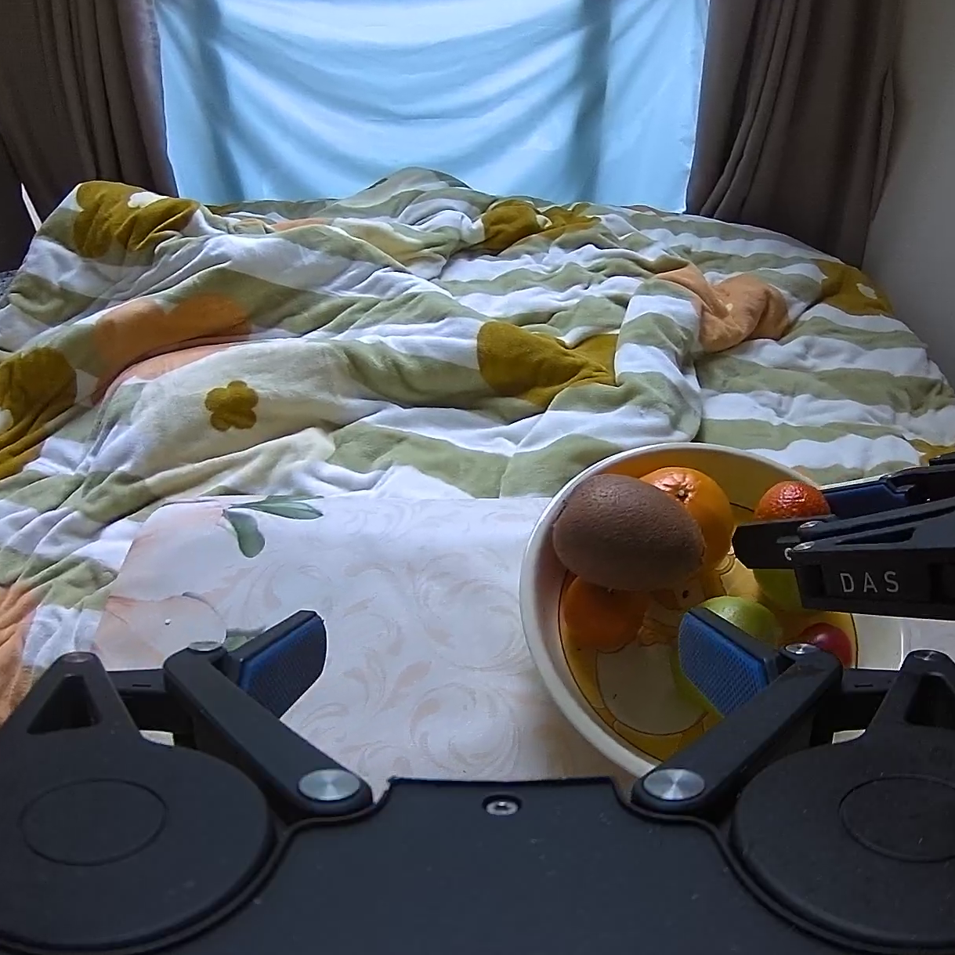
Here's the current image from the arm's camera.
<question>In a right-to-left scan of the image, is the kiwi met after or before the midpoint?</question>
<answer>before</answer>
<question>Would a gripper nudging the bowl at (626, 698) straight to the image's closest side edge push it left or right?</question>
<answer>right</answer>
